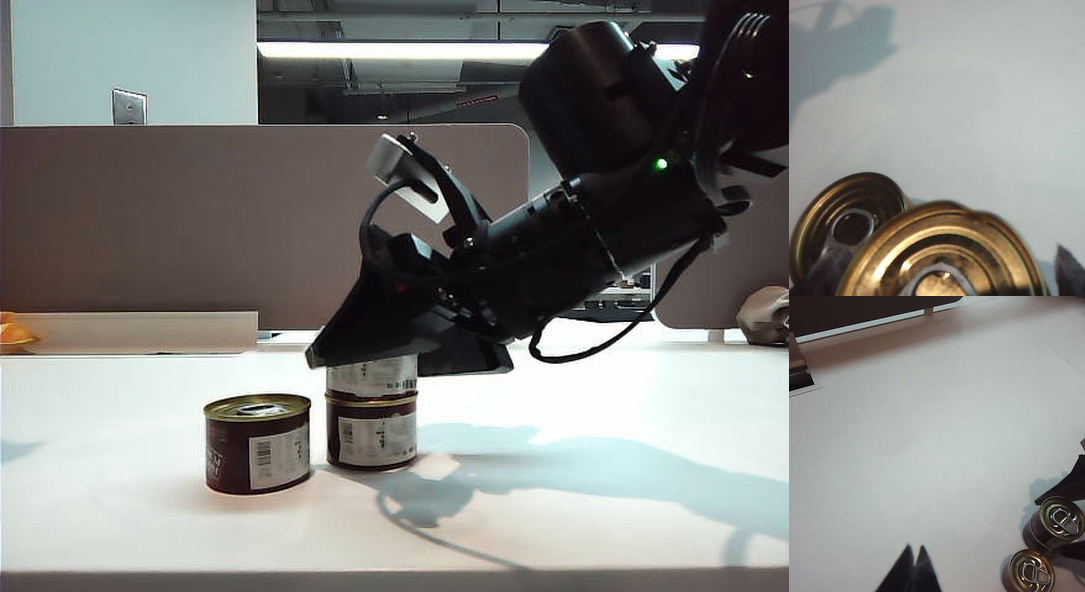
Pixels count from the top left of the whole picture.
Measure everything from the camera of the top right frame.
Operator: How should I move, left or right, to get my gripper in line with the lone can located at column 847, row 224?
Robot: Left, judging by the image.
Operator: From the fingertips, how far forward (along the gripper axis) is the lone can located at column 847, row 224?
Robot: Looks like 3.1 centimeters.
